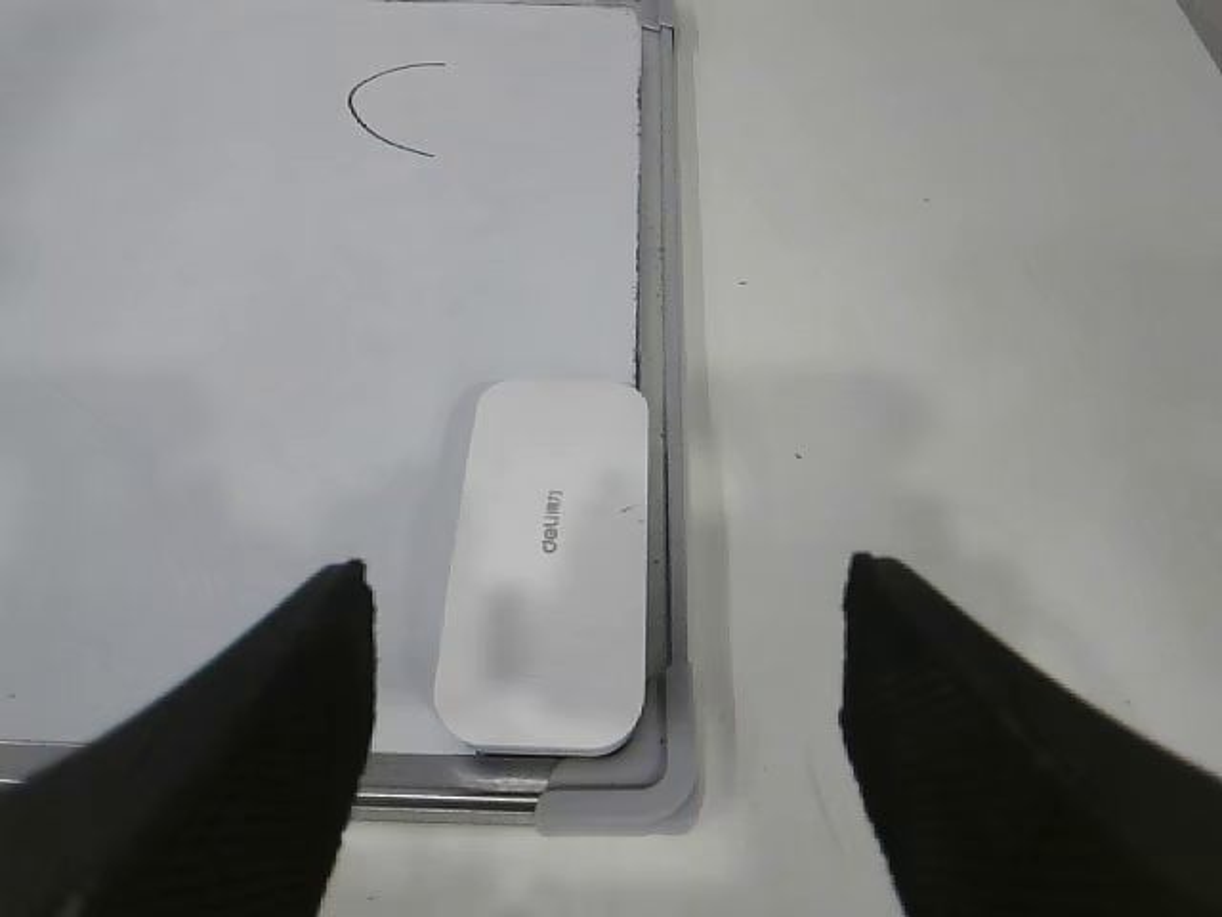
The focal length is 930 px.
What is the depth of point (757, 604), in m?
0.32
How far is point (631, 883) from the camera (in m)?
0.27
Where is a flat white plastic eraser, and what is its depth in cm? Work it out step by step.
Location: (548, 568)
Opposite edges: (450, 562), (646, 570)
Span in the image = sqrt((646 - 450)^2 + (570 - 562)^2) = 196 px
Actual span ≈ 6.0 cm
Distance from the camera = focal length * actual span / span in the image = 930 * 6.0 / 196 = 28.5 cm
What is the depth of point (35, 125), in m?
0.47
